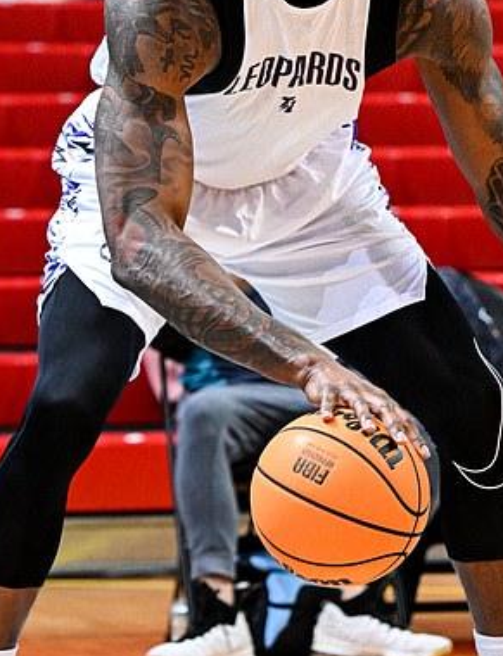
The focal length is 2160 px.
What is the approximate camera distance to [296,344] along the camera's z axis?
3.35 metres

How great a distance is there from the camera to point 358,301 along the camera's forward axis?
12.4 ft

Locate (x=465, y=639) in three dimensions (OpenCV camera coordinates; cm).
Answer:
(63, 92, 636)

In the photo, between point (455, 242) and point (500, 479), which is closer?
point (500, 479)

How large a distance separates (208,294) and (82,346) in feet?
1.10

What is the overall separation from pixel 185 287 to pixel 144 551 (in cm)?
463

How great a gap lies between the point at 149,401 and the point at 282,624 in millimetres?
2571

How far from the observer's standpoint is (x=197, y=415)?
5881 millimetres

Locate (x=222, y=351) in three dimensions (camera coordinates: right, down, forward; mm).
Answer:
(-46, 37, 3396)

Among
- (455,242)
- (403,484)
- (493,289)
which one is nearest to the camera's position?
(403,484)

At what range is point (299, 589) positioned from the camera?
5859 mm

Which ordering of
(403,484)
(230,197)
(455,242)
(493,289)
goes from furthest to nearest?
(455,242), (493,289), (230,197), (403,484)

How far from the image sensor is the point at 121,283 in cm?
346

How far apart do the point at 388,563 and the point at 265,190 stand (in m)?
0.83

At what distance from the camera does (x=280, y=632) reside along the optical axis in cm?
581

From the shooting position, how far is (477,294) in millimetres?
6736

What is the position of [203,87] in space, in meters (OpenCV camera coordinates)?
(-0.08, -0.41, 3.67)

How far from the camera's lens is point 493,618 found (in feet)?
12.7

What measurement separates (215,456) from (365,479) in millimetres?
2626

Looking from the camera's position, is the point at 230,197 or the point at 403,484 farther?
the point at 230,197

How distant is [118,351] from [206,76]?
49 centimetres

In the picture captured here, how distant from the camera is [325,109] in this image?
373 centimetres

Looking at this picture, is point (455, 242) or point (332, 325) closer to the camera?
point (332, 325)
